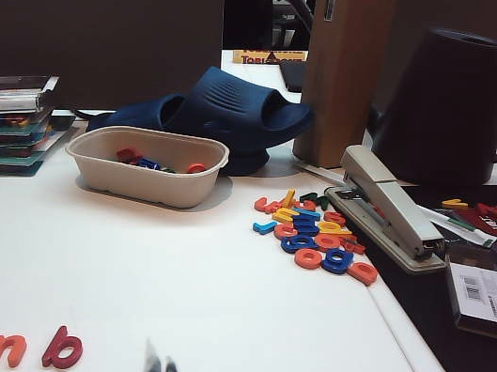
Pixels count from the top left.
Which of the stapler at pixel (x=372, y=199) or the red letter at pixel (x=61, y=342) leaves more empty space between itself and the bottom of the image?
the stapler
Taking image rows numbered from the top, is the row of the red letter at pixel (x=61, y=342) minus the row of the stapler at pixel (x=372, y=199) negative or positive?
positive
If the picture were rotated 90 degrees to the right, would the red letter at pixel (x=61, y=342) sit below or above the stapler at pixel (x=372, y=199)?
above
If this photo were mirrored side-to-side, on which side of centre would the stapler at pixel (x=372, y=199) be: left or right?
left
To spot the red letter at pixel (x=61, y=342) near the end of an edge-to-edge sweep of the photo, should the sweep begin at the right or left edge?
right
